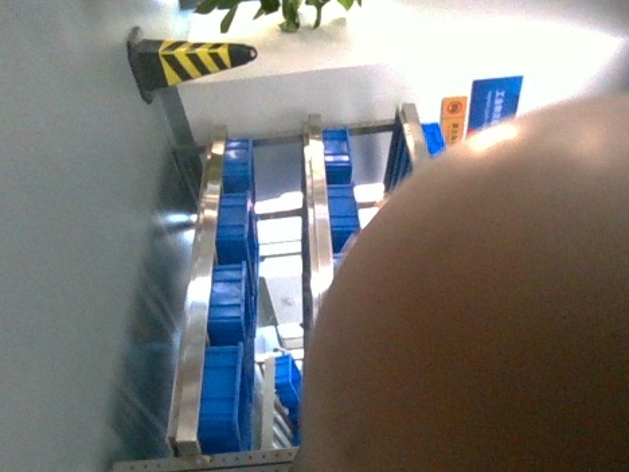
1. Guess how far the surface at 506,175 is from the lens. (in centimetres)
Its depth is about 7.2 cm.
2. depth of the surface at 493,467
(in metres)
The camera is 0.058 m from the surface at 493,467.
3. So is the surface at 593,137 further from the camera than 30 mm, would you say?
Yes.
